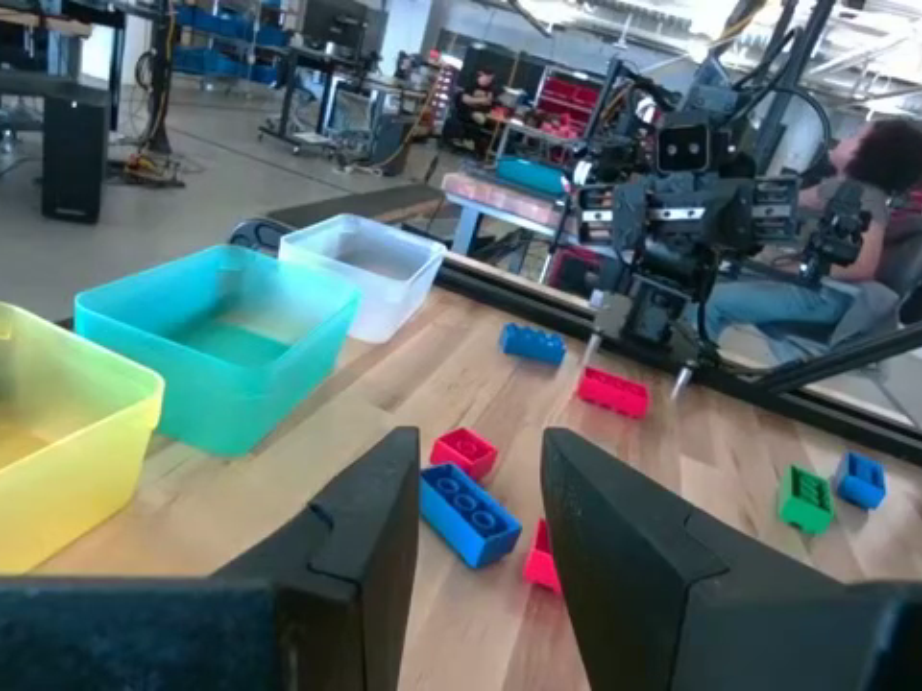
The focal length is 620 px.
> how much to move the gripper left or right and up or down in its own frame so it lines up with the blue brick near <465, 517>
7mm right, then 152mm down
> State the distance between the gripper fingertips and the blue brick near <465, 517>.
~253mm
